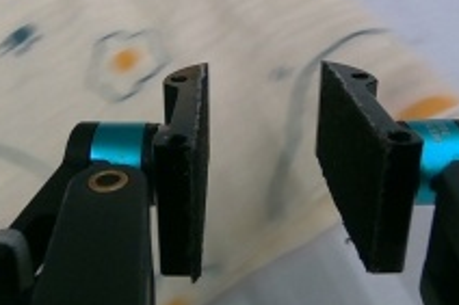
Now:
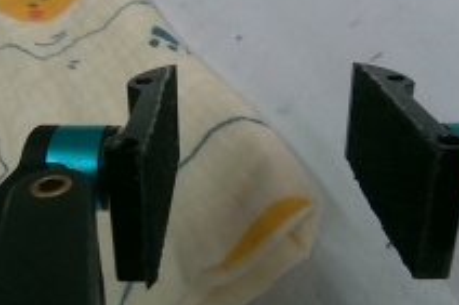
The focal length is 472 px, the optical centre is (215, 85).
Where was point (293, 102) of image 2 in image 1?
[425, 34]
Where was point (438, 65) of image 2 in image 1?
out of view
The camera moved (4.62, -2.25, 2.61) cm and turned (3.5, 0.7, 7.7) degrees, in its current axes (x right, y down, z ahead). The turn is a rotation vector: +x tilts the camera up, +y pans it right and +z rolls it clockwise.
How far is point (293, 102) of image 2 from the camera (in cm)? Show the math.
Match in image 1: (425, 34)
Lens distortion: small
Corrected for the turn = (425, 34) rotated by (-3.5, -0.7, -7.7) degrees = (410, 36)
Parallax in x = 410 - 293 = 117 px
Pixels from centre = 410 - 215 = 195 px
Depth = (focal length · move right - pixels from centre · move ahead) / parallax = (472 · 4.62 - 195 · 2.61) / 117 = (2180.64 - 508.95) / 117 = 1671.69 / 117 = 14.3 cm
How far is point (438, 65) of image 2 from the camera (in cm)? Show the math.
Match in image 1: out of view, so can't triangulate
Depth ≈ 13.7 cm
